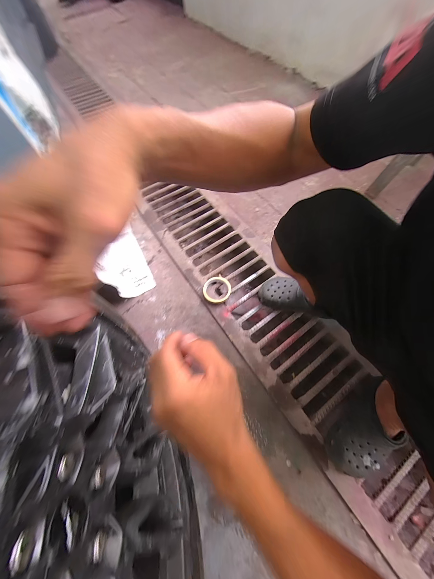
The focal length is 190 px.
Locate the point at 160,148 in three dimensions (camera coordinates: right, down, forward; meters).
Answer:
(-0.046, -0.116, 0.155)

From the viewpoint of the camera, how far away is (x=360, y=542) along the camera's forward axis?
16.62 inches

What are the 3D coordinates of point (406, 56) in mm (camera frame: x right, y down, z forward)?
(142, -175, 142)

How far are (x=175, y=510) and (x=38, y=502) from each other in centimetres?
27.0

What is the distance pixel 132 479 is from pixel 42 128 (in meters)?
0.94

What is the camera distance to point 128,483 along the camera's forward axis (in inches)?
12.50

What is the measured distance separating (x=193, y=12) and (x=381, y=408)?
294.3cm

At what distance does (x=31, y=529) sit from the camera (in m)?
0.19

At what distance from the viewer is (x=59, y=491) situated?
0.22 metres

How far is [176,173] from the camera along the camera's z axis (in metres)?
0.19

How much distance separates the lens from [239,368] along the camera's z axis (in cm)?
57.0

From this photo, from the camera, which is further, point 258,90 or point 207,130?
point 258,90

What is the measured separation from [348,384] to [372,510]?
0.26 m

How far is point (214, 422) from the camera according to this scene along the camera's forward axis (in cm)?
17.8

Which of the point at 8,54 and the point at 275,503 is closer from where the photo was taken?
the point at 275,503

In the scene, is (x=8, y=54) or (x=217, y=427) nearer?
(x=217, y=427)

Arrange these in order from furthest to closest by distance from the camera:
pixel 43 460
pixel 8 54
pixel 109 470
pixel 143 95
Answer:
pixel 143 95 > pixel 8 54 > pixel 109 470 > pixel 43 460

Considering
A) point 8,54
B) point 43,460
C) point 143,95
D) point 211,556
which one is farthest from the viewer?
point 143,95

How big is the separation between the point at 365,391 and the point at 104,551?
0.63 m

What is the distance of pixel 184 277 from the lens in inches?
26.75

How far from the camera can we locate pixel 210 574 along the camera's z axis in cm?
41.0

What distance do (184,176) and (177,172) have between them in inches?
0.46

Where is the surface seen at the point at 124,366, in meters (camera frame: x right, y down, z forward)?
(-0.207, 0.173, 0.425)
